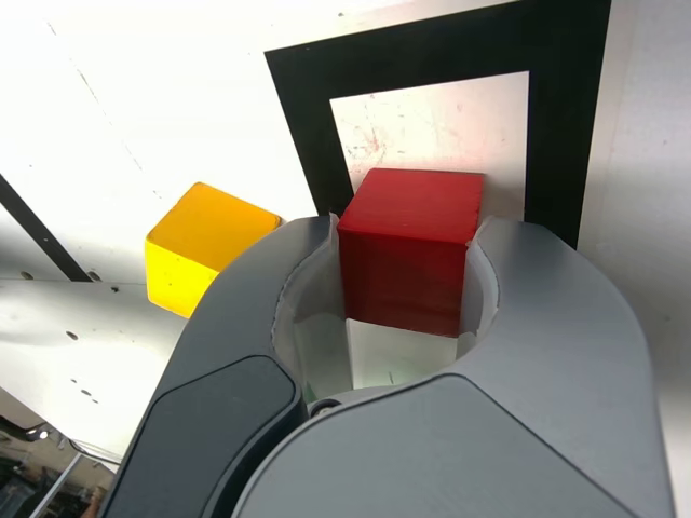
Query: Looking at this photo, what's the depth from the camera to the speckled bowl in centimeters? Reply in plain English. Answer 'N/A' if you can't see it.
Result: N/A
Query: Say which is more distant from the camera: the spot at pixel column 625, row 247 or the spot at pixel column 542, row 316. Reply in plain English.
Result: Ranking the spot at pixel column 625, row 247 and the spot at pixel column 542, row 316 by depth, the farther comes out as the spot at pixel column 625, row 247.
